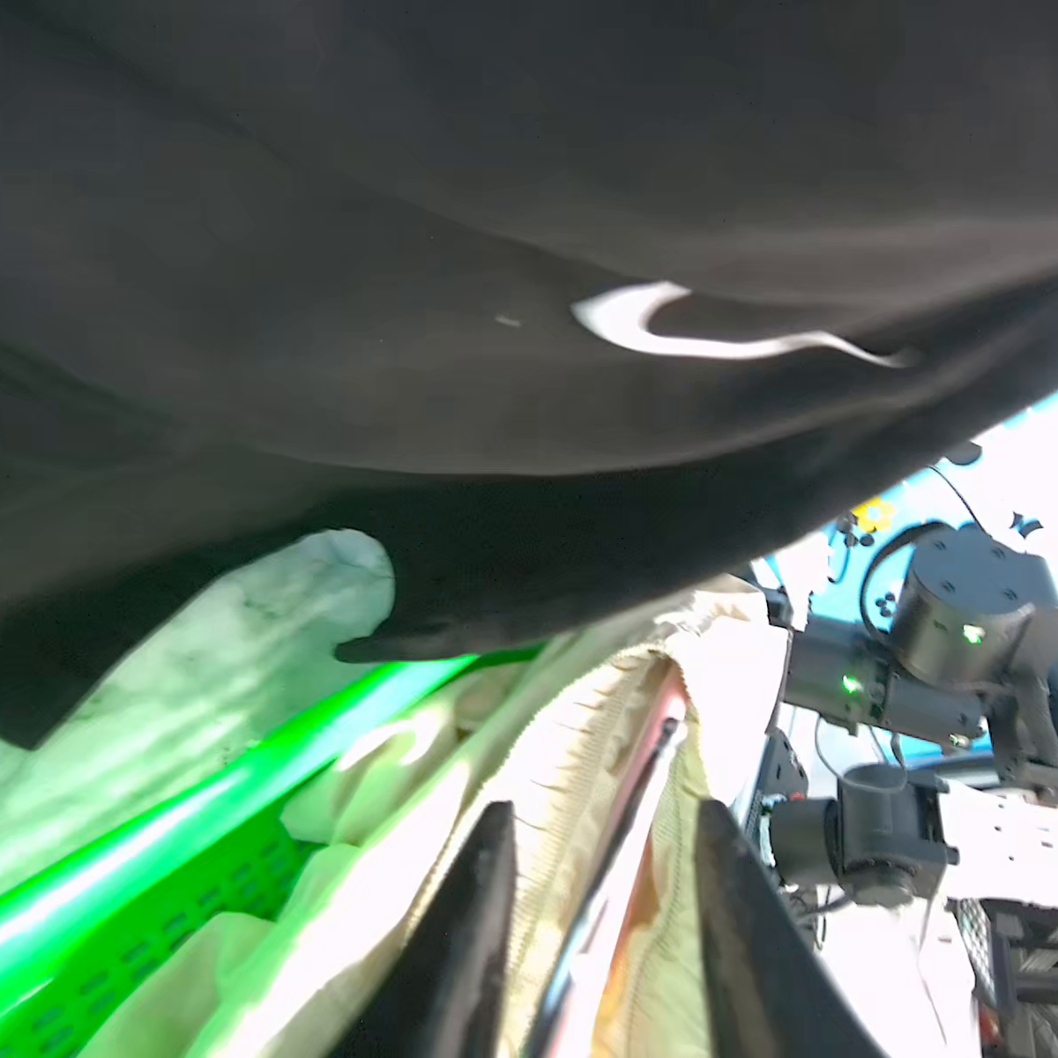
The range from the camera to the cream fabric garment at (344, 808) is 9.2 inches.
